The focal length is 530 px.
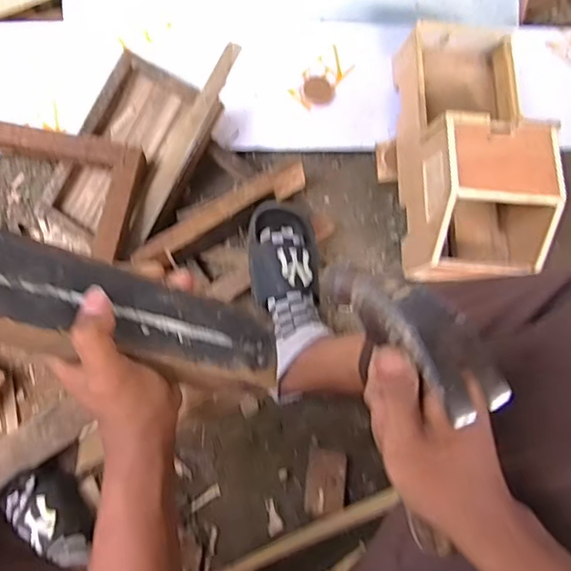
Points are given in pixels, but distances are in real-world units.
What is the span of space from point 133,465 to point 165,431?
2.8 cm

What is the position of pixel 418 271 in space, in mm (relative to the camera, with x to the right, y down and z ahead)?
(197, -27, 857)

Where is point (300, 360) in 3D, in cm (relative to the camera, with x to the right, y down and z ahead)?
(1.3, 9.5, 73.5)

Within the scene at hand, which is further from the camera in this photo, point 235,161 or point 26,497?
point 235,161

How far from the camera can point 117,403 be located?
308mm

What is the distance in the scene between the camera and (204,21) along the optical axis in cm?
88.7

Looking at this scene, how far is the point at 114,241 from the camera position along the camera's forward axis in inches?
30.05

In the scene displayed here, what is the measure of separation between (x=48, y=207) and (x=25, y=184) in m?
0.08

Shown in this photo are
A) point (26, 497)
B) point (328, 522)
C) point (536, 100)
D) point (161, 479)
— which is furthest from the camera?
point (536, 100)

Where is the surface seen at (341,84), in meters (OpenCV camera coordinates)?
(0.096, -0.361, 0.926)

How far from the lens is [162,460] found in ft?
1.12

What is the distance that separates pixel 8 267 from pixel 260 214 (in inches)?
21.21

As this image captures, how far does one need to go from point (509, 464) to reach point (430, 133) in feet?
1.66

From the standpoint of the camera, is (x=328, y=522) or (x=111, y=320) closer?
(x=111, y=320)

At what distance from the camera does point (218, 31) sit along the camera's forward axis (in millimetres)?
892

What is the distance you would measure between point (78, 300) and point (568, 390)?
37.9 centimetres

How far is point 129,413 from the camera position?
0.32 m

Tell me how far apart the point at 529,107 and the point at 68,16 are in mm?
861

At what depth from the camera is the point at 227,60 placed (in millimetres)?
779

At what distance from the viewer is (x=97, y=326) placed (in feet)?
0.95

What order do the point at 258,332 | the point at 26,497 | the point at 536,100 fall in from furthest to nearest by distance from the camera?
the point at 536,100 → the point at 26,497 → the point at 258,332

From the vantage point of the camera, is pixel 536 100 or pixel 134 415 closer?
pixel 134 415

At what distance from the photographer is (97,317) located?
292mm
